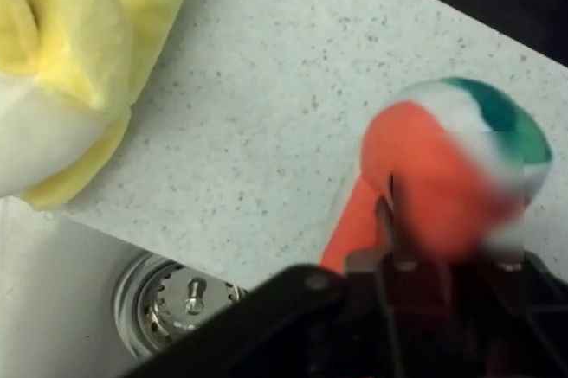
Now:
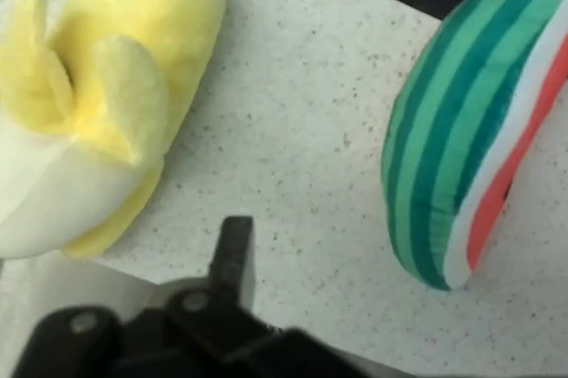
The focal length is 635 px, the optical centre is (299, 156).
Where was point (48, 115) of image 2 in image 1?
[12, 53]
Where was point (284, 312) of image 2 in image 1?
[248, 272]
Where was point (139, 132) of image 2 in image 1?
[102, 73]
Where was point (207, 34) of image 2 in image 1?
out of view
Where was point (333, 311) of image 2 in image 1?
hidden
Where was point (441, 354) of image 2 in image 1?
hidden
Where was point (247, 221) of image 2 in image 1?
moved
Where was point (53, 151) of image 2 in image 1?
[16, 92]
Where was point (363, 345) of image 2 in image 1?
hidden
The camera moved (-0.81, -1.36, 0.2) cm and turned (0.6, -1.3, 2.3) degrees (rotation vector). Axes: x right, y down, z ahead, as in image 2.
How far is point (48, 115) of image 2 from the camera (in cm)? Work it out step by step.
Same point in image 1: (12, 53)
Lens distortion: small
Corrected for the turn = (12, 53) rotated by (-0.6, 1.3, -2.3) degrees = (26, 72)
Disparity in y = 72 − 115 = -43 px
Pixels from centre = 72 − 156 = -84 px
Depth = (focal length × move down − pixels from centre × move ahead) / disparity = (635 × (-1.36) − (-84) × 0.2) / (-43) = (-863.6 − (-16.8)) / (-43) = -846.8 / (-43) = 19.7 cm
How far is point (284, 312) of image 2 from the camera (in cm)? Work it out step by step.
Same point in image 1: (248, 272)
Lens distortion: small
Corrected for the turn = (248, 272) rotated by (-0.6, 1.3, -2.3) degrees = (267, 280)
Disparity in y = 280 − 312 = -32 px
Pixels from centre = 280 − 156 = 124 px
Depth = (focal length × move down − pixels from centre × move ahead) / disparity = (635 × (-1.36) − 124 × 0.2) / (-32) = (-863.6 − 24.8) / (-32) = -888.4 / (-32) = 27.8 cm
